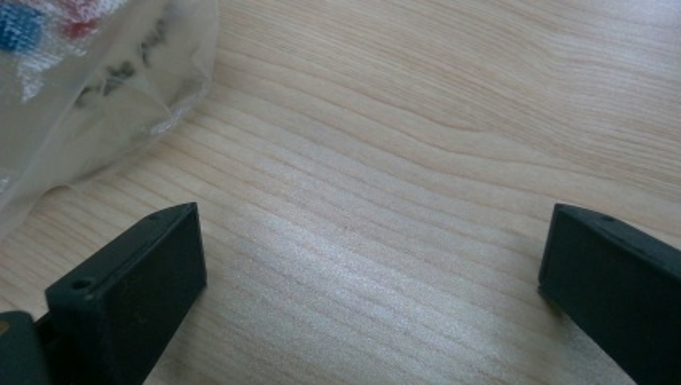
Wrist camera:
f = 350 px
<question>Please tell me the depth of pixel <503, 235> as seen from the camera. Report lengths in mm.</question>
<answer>103 mm.</answer>
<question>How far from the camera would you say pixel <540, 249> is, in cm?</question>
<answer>10.1 cm.</answer>
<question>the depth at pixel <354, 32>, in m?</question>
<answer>0.140 m.</answer>
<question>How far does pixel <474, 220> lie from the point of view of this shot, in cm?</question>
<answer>10.5 cm.</answer>
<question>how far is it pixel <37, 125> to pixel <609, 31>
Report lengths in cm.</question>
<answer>19.1 cm.</answer>
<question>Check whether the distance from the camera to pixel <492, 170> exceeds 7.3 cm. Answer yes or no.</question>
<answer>Yes.</answer>
